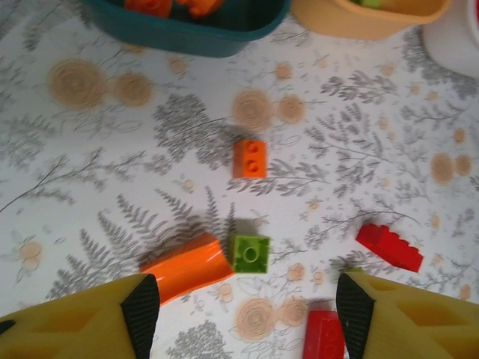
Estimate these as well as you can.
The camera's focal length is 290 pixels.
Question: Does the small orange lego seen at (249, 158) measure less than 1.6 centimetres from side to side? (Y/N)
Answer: N

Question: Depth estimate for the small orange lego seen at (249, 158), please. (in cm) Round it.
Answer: Its depth is about 24 centimetres.

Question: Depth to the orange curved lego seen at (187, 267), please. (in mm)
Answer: Approximately 227 millimetres.

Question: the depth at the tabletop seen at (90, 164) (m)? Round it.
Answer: 0.23 metres, roughly.

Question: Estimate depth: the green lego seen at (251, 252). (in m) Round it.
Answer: It's about 0.25 metres away.

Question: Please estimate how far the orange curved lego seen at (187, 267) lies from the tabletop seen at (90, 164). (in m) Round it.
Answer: It's about 0.11 metres.

